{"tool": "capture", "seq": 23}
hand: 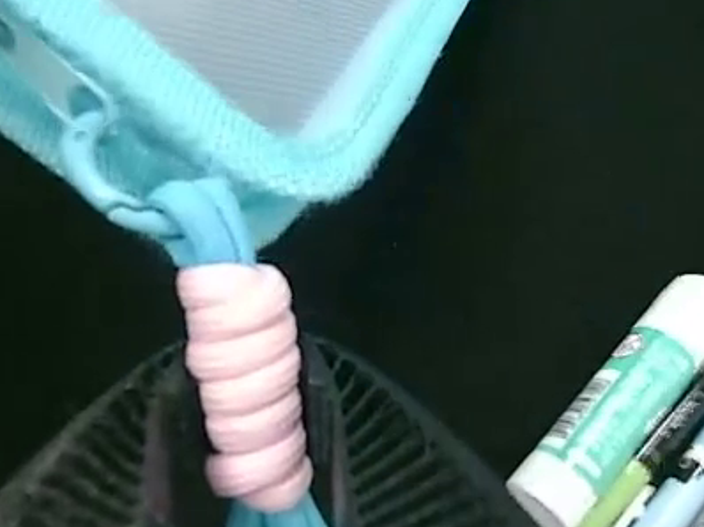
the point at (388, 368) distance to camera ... 218 mm
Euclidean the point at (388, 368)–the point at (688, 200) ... 108 mm
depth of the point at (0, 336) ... 201 mm
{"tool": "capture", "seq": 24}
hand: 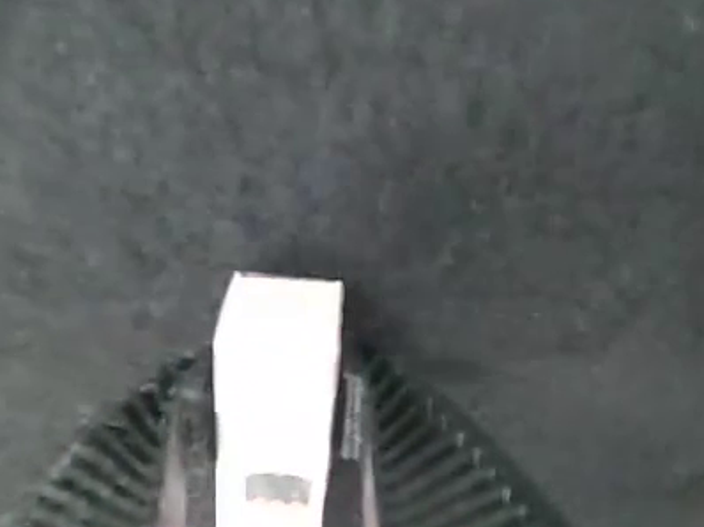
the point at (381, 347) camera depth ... 127 mm
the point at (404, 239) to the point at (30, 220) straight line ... 56 mm
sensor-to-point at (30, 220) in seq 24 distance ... 119 mm
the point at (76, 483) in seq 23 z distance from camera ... 97 mm
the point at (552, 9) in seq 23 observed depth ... 258 mm
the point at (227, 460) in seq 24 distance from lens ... 120 mm
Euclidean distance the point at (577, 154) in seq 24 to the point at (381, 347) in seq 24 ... 42 mm
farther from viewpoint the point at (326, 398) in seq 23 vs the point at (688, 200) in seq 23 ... the point at (688, 200) in seq 23
